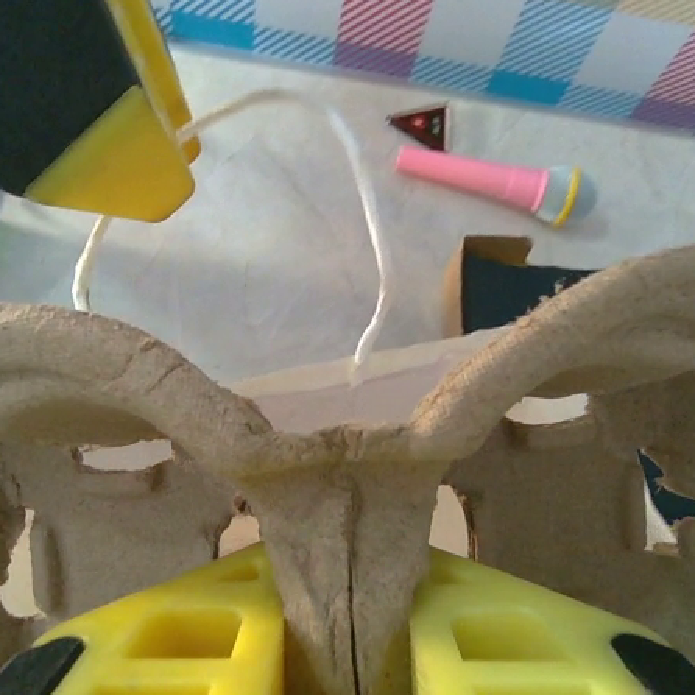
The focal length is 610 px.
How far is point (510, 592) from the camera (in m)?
0.07
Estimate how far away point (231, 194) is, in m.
0.53
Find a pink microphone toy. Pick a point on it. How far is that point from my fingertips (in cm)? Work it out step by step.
Where the fingertips would meet: at (346, 575), depth: about 9.3 cm
Pink microphone toy: at (493, 179), depth: about 53.6 cm
Forward = object depth - fingertip depth = 53.6 - 9.3 = 44.3 cm
Right of the fingertips: about 13.6 cm
Down from the fingertips: about -18.0 cm
Straight-line distance = sqrt(forward^2 + right^2 + down^2) = sqrt(44.3^2 + 13.6^2 + (-18.0)^2) = 49.7 cm
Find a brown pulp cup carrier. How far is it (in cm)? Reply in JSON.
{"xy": [345, 483], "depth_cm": 6.9}
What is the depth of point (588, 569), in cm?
11.3
